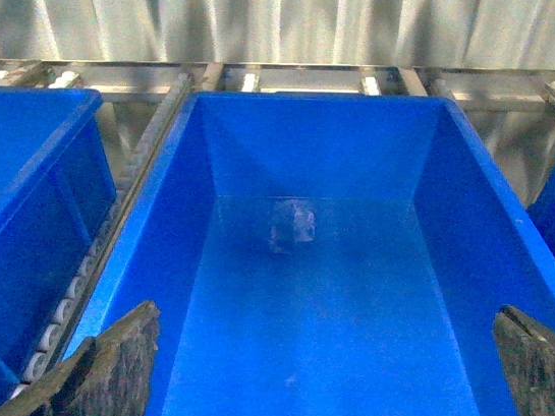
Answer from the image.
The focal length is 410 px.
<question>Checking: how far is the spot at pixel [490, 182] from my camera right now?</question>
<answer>Around 40.6 centimetres.</answer>
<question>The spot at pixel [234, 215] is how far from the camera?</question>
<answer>Around 63.7 centimetres.</answer>
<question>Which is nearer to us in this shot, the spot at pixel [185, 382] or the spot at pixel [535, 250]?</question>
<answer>The spot at pixel [535, 250].</answer>
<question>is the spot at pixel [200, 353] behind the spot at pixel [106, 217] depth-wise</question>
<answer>No.</answer>
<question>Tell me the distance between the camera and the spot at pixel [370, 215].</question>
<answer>Around 63.3 centimetres.</answer>
